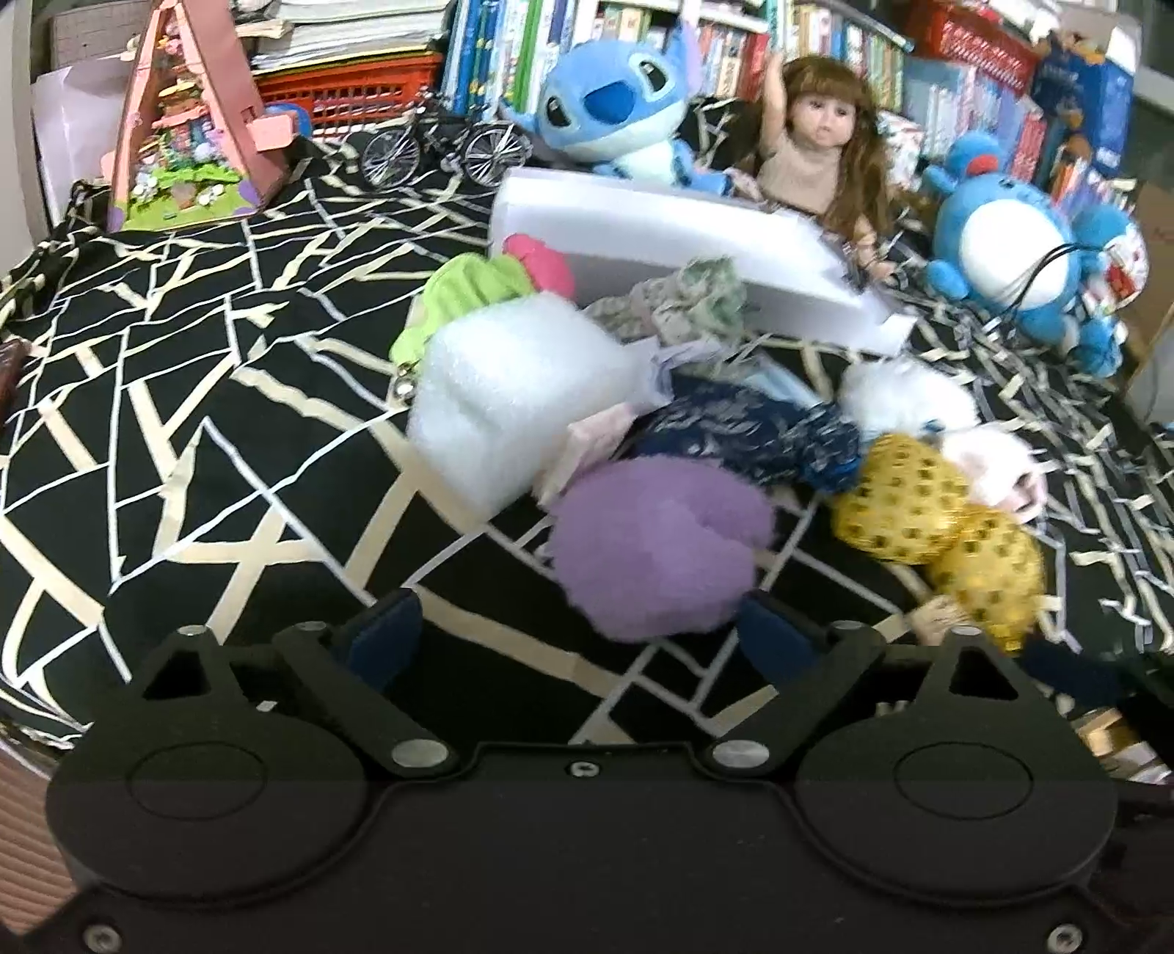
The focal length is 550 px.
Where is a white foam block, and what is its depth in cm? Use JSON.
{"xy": [519, 369], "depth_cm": 16.2}
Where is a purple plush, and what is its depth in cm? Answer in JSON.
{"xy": [654, 541], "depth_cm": 15.4}
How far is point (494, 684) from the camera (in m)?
0.149
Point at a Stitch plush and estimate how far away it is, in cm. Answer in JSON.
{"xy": [613, 100], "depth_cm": 40.5}
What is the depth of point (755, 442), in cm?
19.7
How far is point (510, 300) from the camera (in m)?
0.182
